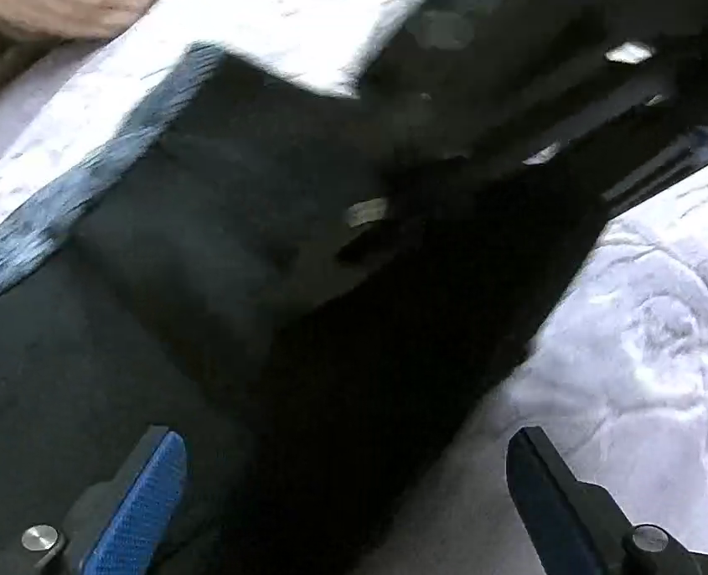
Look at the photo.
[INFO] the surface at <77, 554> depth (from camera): 0.067 m.
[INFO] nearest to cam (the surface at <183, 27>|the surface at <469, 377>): The surface at <469, 377>.
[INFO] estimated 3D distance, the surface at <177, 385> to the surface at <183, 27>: 0.270 m.
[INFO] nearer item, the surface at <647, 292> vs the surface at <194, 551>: The surface at <194, 551>.
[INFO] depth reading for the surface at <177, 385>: 0.150 m.
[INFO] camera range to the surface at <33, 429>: 0.141 m.
